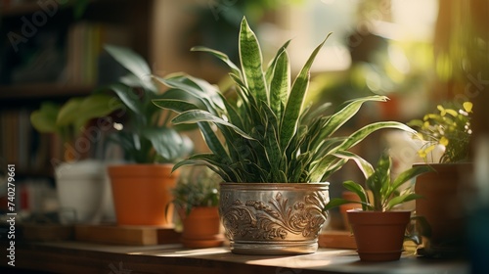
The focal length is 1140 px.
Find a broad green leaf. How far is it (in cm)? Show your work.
Pixel: (296, 100)
Edge pixels: (281, 147), (330, 33)
Size in pixels = √((330 − 281)² + (147 − 33)²) = 124 px
Physical size ≈ 21.5 cm
Distance = focal length × physical size ÷ size in pixels = 1140 × 21.5 ÷ 124 = 197.7 cm
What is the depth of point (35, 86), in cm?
362.3
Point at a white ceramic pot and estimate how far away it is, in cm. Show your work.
Pixel: (83, 192)
Edge pixels: (73, 161), (93, 223)
Size in pixels = √((93 − 73)² + (223 − 161)²) = 65 px
Physical size ≈ 13.8 cm
Distance = focal length × physical size ÷ size in pixels = 1140 × 13.8 ÷ 65 = 242.0 cm
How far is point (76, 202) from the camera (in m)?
2.433
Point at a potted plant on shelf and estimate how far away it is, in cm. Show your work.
Pixel: (267, 148)
Edge pixels: (242, 22), (306, 251)
Size in pixels = √((306 − 242)² + (251 − 22)²) = 238 px
Physical size ≈ 41.5 cm
Distance = focal length × physical size ÷ size in pixels = 1140 × 41.5 ÷ 238 = 198.8 cm
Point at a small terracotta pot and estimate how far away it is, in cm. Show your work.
Pixel: (142, 193)
Edge pixels: (109, 166), (170, 215)
Size in pixels = √((170 − 109)² + (215 − 166)²) = 78 px
Physical size ≈ 15.7 cm
Distance = focal length × physical size ÷ size in pixels = 1140 × 15.7 ÷ 78 = 229.5 cm
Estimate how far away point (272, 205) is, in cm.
195.9
